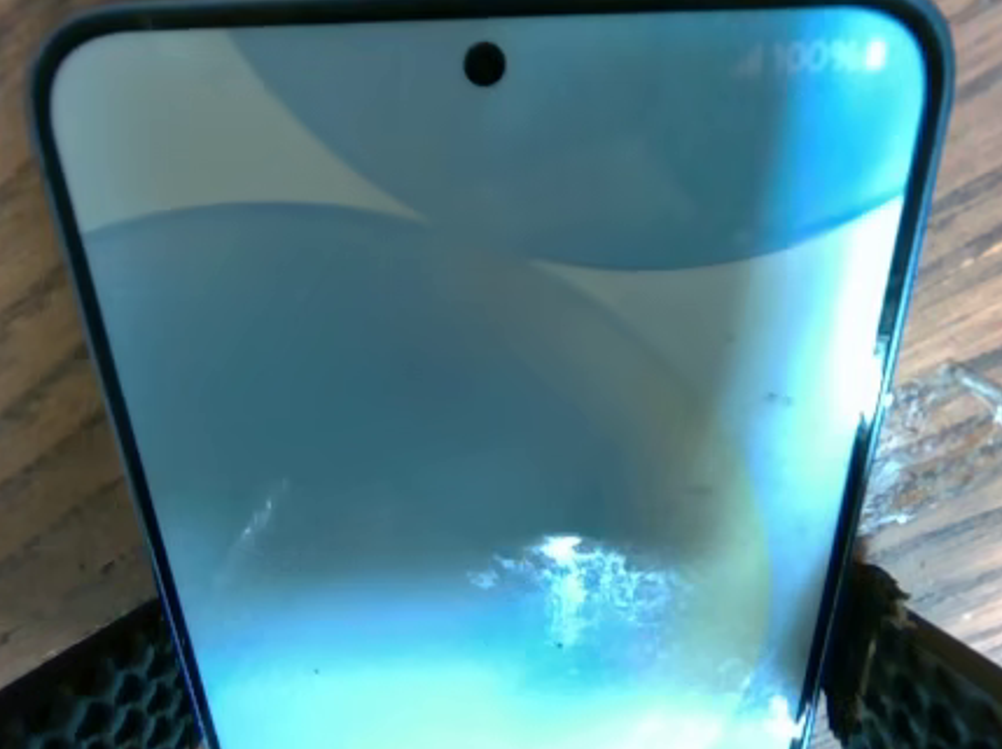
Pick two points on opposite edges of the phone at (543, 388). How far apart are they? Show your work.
True size ≈ 7.3 cm
Edges: (108, 399), (886, 380)
Apparent size = √((886 - 108)² + (399 - 380)²) = 778 px
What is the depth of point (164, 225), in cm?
6.5
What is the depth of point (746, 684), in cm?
8.6
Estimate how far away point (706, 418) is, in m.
0.072
